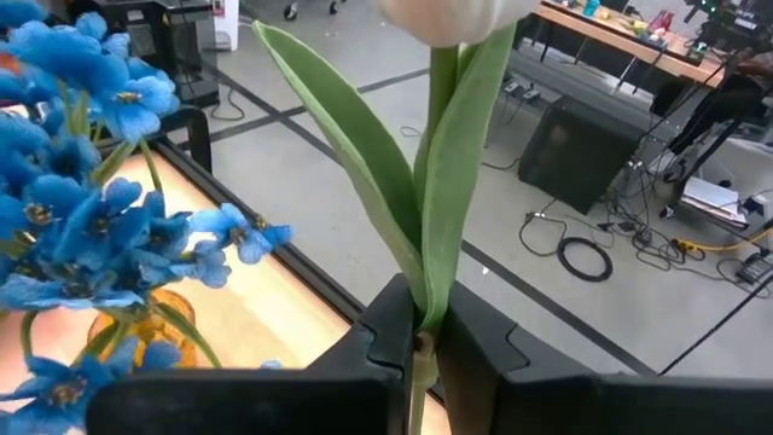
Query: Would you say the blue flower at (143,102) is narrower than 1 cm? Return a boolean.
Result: false
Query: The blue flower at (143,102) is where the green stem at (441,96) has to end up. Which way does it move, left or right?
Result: left
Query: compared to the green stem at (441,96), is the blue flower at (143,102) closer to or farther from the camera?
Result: farther
